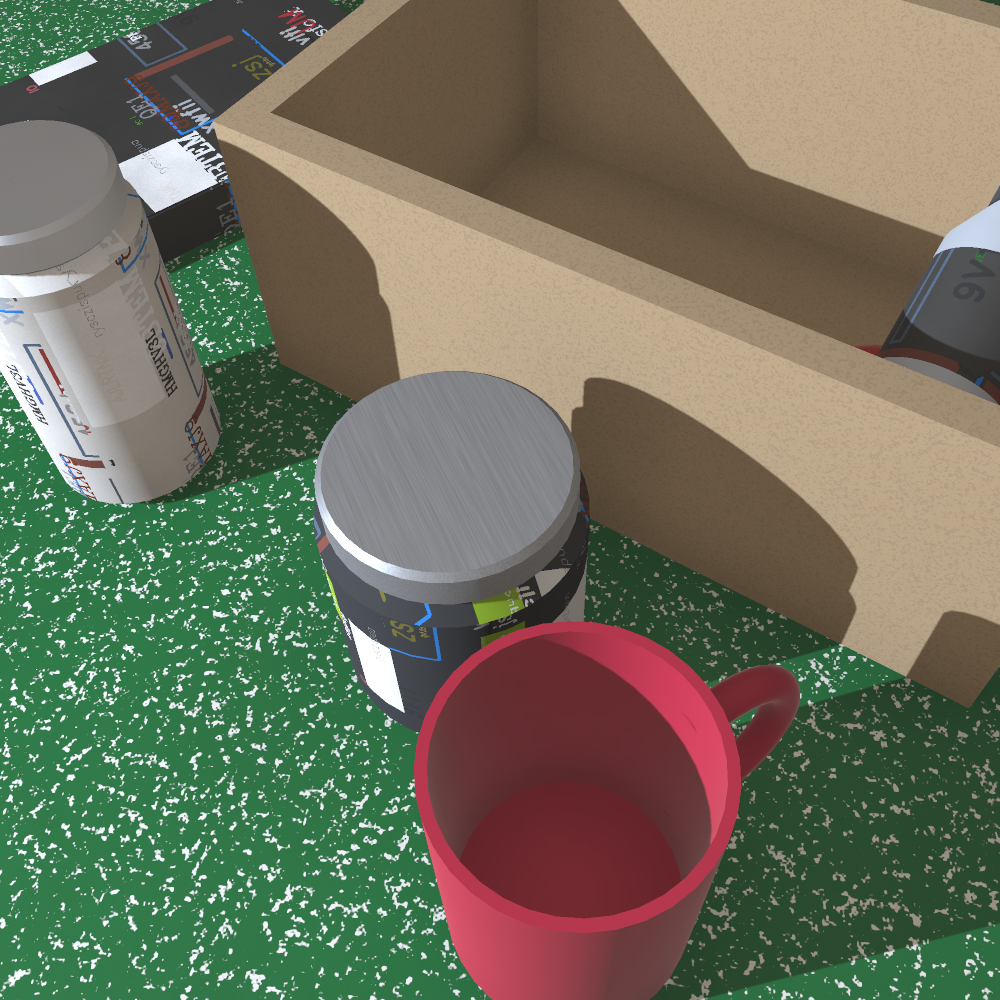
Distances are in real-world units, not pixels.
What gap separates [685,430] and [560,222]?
0.655 feet

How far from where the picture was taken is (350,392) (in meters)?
0.455

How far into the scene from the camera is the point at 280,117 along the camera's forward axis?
14.74 inches

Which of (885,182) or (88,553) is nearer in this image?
(88,553)

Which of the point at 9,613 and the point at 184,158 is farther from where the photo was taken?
the point at 184,158

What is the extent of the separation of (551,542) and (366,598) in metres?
0.054

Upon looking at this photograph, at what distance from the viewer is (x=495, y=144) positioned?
0.519m

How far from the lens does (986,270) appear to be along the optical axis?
0.332 m

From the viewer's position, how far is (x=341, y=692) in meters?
0.380

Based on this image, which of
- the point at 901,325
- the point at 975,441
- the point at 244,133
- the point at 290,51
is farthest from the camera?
the point at 290,51

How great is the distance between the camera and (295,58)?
395 millimetres

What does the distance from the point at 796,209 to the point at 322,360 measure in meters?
0.224

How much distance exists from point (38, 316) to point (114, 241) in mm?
33

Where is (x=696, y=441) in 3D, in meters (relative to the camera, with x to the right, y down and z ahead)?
(0.062, -0.019, 0.350)

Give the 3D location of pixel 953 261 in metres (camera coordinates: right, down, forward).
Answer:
(0.140, -0.074, 0.340)

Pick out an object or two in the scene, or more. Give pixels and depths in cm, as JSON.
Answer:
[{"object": "jar", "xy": [447, 528], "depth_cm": 29.6}]

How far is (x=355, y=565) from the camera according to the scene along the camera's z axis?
298 mm

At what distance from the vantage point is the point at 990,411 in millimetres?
289
